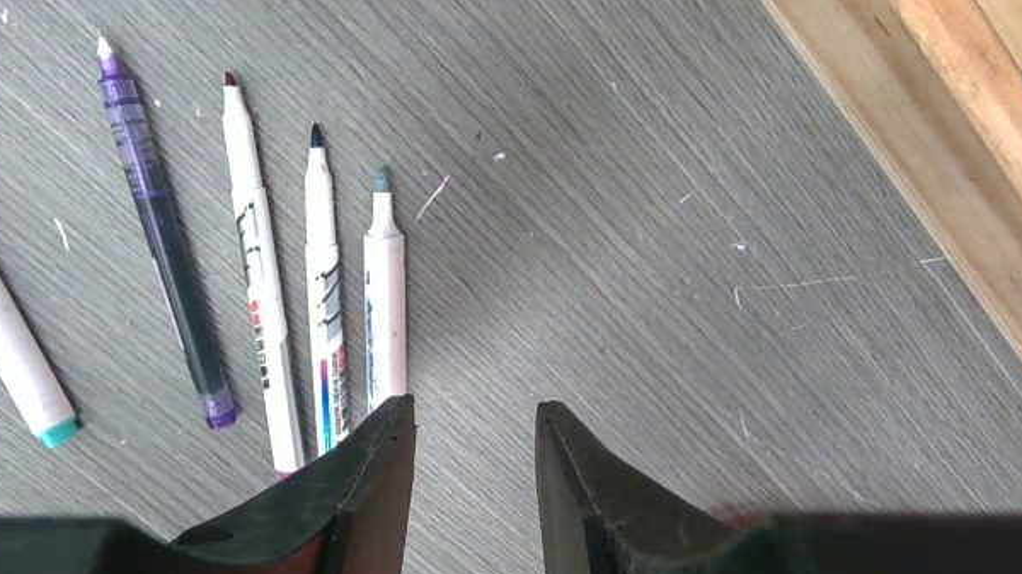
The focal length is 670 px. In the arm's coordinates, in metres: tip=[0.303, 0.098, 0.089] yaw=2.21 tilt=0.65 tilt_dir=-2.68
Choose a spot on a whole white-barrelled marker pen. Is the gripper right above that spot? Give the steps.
Whole white-barrelled marker pen: at (247, 189)
Going straight down, the gripper lands at: (447, 331)
Offset right in the picture ≈ -0.059 m
Offset up in the picture ≈ 0.048 m
Picture right, in the arm's axes = (cos(yaw), sin(yaw)) = (cos(2.21), sin(2.21)) = (-0.597, 0.803)
Picture up, in the arm's axes = (-sin(yaw), cos(yaw)) = (-0.803, -0.597)
Move = offset right * picture right + offset up * picture up = -0.059 * (-0.597, 0.803) + 0.048 * (-0.803, -0.597) = (-0.003, -0.076) m
New position = tip + move = (0.303, 0.098) + (-0.003, -0.076) = (0.300, 0.022) m
Distance to move = sqrt((-0.003)^2 + (-0.076)^2) = 0.076 m
Lined up (within 0.02 m)? 0.076 >= 0.02, so no
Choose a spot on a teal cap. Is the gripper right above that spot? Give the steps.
Teal cap: at (58, 435)
Going straight down, the gripper lands at: (447, 331)
Offset right in the picture ≈ -0.126 m
Offset up in the picture ≈ -0.029 m
Picture right, in the arm's axes = (cos(yaw), sin(yaw)) = (cos(2.21), sin(2.21)) = (-0.597, 0.803)
Picture up, in the arm's axes = (-sin(yaw), cos(yaw)) = (-0.803, -0.597)
Move = offset right * picture right + offset up * picture up = -0.126 * (-0.597, 0.803) + (-0.029) * (-0.803, -0.597) = (0.099, -0.084) m
New position = tip + move = (0.303, 0.098) + (0.099, -0.084) = (0.402, 0.014) m
Distance to move = sqrt(0.099^2 + (-0.084)^2) = 0.130 m
Lined up (within 0.02 m)? 0.130 >= 0.02, so no
